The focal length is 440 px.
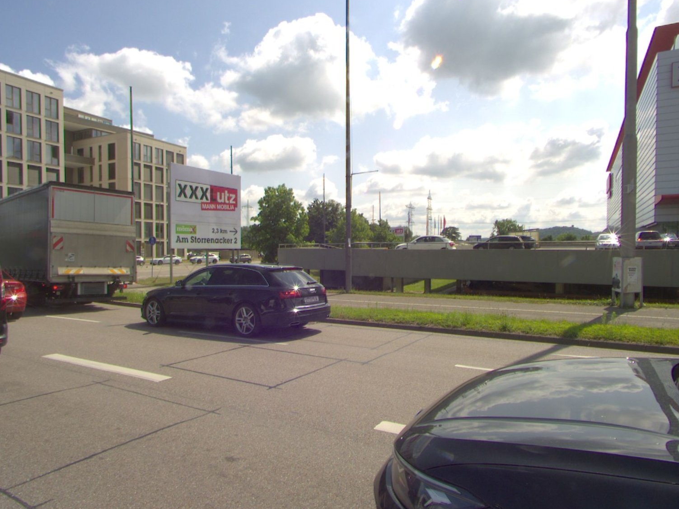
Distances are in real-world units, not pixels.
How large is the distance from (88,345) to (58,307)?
26.4 ft

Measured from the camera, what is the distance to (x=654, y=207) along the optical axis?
59.7 m

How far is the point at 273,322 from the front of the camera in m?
8.47

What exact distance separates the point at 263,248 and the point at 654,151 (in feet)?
181

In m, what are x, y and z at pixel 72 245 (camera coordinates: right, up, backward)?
(-8.04, 0.27, -13.08)

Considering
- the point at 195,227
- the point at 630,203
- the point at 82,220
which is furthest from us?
the point at 195,227

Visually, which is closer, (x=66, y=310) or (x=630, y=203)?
(x=630, y=203)

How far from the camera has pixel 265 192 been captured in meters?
39.7

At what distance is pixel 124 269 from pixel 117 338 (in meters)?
6.32

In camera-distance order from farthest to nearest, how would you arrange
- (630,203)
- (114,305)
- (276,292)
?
(114,305), (630,203), (276,292)

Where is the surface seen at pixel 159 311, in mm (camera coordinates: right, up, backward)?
(-4155, -1261, -10098)

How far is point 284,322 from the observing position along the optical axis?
8468mm

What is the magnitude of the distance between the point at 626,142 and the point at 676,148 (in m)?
60.0

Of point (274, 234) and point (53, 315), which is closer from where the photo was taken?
point (53, 315)

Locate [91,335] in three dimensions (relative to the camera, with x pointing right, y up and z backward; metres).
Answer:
(-5.09, -1.59, -8.91)

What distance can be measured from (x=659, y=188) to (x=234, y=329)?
221ft

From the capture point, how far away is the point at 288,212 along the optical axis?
38656 mm

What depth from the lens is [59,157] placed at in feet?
226

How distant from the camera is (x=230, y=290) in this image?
9111 millimetres

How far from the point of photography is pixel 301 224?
1503 inches

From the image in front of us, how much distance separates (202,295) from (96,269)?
250 inches

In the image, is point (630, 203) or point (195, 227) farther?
point (195, 227)

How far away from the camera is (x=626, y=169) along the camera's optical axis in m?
11.7
